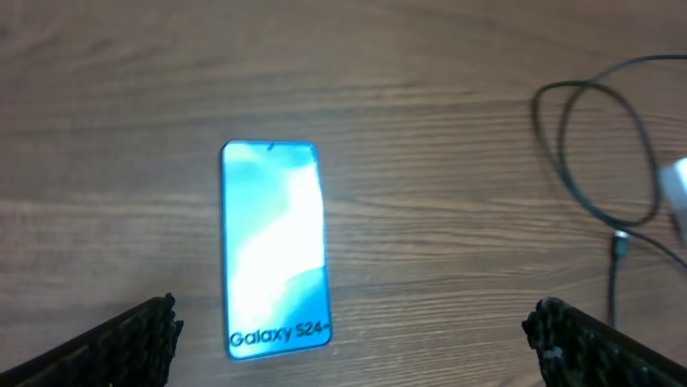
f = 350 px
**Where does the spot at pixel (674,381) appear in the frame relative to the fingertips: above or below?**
below

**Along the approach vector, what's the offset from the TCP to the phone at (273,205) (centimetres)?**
16.4 centimetres

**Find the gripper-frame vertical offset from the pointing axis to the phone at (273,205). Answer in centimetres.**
5.3 centimetres down

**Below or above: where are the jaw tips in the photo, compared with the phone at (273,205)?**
below

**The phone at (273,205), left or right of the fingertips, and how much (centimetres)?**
5.4 centimetres left

